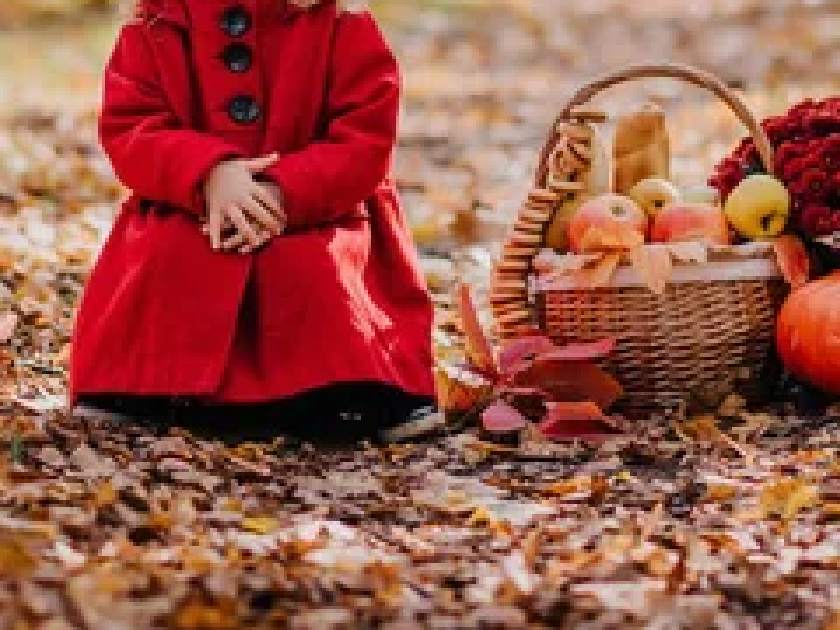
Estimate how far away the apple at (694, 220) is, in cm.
560.9
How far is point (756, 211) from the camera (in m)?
5.594
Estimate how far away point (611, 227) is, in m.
5.480
